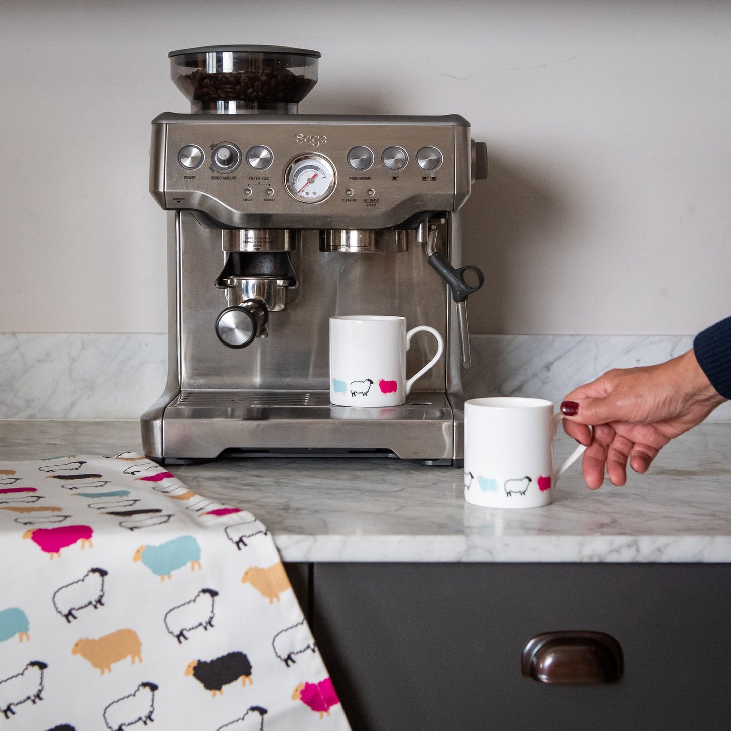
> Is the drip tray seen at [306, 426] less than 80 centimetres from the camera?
No
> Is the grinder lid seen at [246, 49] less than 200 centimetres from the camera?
Yes
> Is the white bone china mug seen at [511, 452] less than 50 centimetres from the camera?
No
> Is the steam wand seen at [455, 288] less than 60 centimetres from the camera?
No
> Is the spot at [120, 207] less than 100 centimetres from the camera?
No
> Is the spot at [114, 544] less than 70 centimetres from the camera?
No
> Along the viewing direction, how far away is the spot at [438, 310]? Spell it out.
One hundred forty-four centimetres
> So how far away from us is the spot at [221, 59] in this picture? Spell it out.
One hundred thirty-eight centimetres
